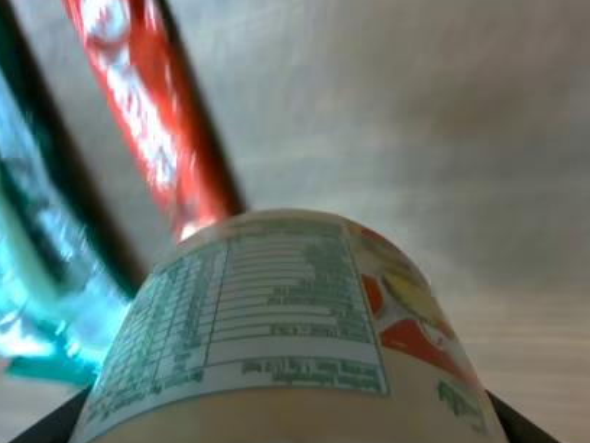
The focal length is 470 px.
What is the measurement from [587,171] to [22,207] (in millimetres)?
202

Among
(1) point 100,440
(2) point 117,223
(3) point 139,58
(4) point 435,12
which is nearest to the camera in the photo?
(1) point 100,440

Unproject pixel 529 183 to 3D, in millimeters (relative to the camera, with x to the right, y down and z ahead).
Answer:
(68, -11, 136)

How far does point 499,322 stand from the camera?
167 millimetres

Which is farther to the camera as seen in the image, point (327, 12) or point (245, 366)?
point (327, 12)

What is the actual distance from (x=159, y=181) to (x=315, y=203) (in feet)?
0.183

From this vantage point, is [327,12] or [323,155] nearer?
[327,12]

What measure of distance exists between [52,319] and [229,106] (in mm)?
145

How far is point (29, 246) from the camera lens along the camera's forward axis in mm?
199

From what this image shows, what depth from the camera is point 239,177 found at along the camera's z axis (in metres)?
0.168

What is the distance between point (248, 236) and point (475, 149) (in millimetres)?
80

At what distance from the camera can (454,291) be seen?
0.545 feet

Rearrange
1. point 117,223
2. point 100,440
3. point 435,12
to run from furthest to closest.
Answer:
point 117,223
point 435,12
point 100,440

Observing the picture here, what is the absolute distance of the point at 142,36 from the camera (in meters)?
0.141

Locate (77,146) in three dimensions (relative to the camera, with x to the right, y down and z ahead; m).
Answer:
(-0.087, -0.030, 0.186)

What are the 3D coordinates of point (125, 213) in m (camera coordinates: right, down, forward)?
(-0.072, -0.003, 0.199)

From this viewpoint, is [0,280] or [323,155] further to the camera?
[0,280]

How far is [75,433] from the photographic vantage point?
0.066 meters

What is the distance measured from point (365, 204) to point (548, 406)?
0.366 feet

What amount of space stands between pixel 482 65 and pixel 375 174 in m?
0.044

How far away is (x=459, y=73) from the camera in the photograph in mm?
125

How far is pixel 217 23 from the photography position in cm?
13.9

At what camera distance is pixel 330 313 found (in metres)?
0.070
